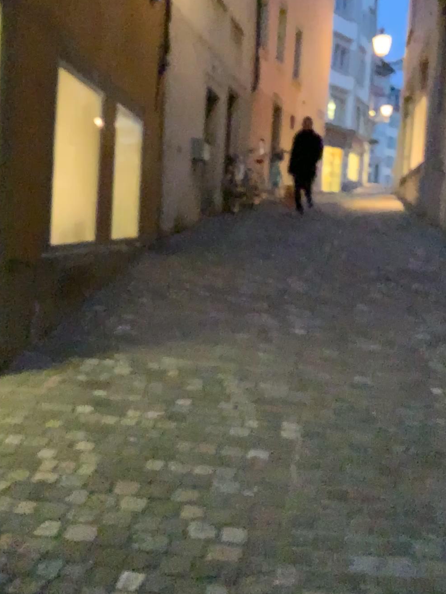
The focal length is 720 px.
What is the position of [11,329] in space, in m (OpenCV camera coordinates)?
(-1.20, 0.18, 4.11)

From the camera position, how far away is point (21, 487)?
259cm

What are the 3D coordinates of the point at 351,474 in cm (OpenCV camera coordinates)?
(48, 66, 277)

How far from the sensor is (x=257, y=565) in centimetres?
219

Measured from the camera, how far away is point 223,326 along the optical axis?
4.85 metres

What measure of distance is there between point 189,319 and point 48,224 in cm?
115

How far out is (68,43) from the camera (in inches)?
182

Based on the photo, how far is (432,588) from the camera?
208 centimetres

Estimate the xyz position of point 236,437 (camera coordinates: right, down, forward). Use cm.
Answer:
(6, 59, 308)

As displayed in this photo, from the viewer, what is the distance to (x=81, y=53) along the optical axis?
192 inches

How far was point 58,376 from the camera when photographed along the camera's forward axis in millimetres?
3832

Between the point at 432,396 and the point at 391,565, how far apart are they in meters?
1.50

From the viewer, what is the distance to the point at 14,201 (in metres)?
3.95

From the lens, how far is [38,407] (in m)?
3.39

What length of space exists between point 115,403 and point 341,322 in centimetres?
203
